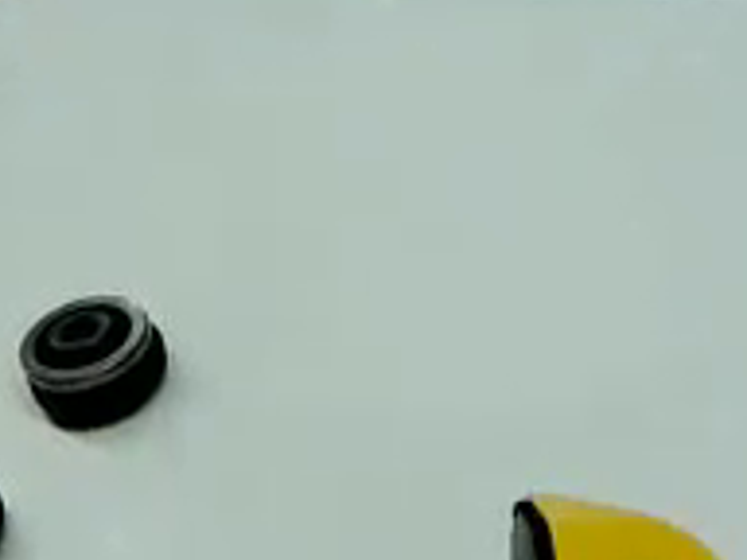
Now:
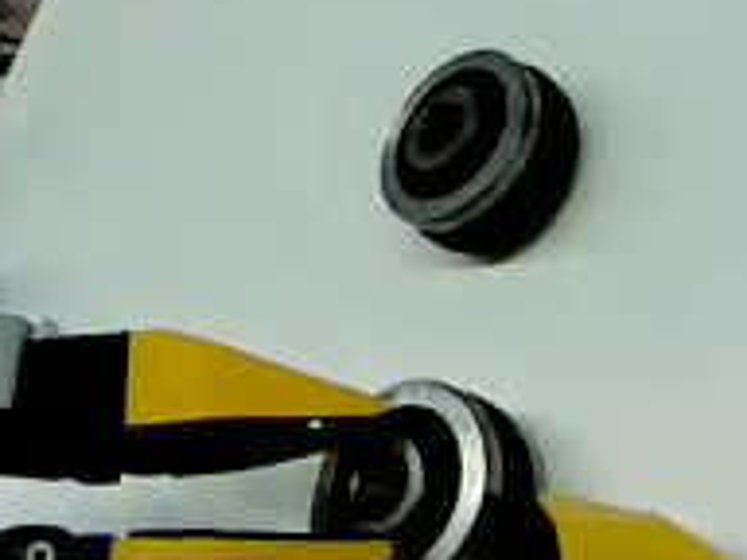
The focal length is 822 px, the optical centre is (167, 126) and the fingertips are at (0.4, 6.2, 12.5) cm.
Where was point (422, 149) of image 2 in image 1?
[60, 335]
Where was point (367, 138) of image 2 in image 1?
[45, 303]
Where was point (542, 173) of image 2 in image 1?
[116, 393]
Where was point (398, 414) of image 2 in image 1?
out of view
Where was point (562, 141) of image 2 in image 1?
[142, 384]
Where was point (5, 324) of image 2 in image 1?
out of view
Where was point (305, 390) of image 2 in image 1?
out of view
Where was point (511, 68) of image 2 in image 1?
[143, 322]
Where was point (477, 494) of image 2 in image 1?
out of view
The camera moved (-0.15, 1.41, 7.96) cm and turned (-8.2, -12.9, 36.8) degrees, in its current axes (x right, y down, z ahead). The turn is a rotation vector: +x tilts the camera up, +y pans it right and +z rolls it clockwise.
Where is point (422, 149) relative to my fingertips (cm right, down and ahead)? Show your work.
Same point in image 1: (60, 335)
Lens distortion: too large to triangulate
Depth ~ 16.9 cm
Right of the camera ~ 5.4 cm
Down from the camera ~ 0.5 cm
Offset = (right, down, depth) - fingertips = (5.4, 0.5, 16.9) - (0.4, 6.2, 12.5) = (5.0, -5.7, 4.4) cm
Between the fingers? no
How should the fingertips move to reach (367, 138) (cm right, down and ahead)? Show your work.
Same point in image 1: (45, 303)
Lens distortion: small
With the camera's turn undone = (45, 303) rotated by (8.2, 12.9, -36.8) degrees = (311, 170)
Shift in x = 311 - 367 = -56 px
Pixels from centre = 311 - 167 = 144 px
Depth = (focal length * move right - pixels from centre * move ahead) / shift = (822 * (-0.15) - 144 * 7.96) / (-56) = (-123.3 - 1146.24) / (-56) = -1269.54 / (-56) = 22.7 cm
Right of the camera = (x - centre x) * depth / focal length = (367 - 167) * 22.7 / 822 = 5.5 cm
Down from the camera = (y - centre y) * depth / focal length = (138 - 126) * 22.7 / 822 = 0.3 cm
Offset = (right, down, depth) - fingertips = (5.5, 0.3, 22.7) - (0.4, 6.2, 12.5) = (5.1, -5.9, 10.2) cm
Between the fingers? no
